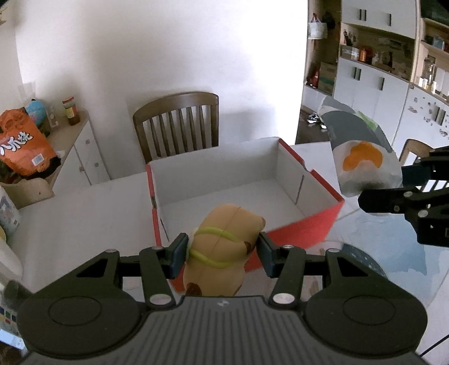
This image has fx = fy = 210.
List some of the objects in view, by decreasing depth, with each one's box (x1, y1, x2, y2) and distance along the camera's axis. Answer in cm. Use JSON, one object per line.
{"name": "cardboard box", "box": [317, 62, 337, 95], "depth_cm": 219.5}
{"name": "white tote bag", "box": [308, 13, 327, 40], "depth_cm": 206.2}
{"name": "cardboard box", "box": [340, 45, 359, 61], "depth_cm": 175.8}
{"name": "brown glass jar", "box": [358, 48, 367, 62], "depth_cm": 168.2}
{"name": "white cabinet", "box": [334, 58, 408, 143], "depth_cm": 157.7}
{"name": "brown wooden chair", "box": [133, 92, 219, 163], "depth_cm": 105.3}
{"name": "brown glass jar", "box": [62, 96, 80, 126], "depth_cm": 77.7}
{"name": "white cabinet", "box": [52, 121, 110, 195], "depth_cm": 75.1}
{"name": "cardboard box", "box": [147, 137, 344, 295], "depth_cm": 48.7}

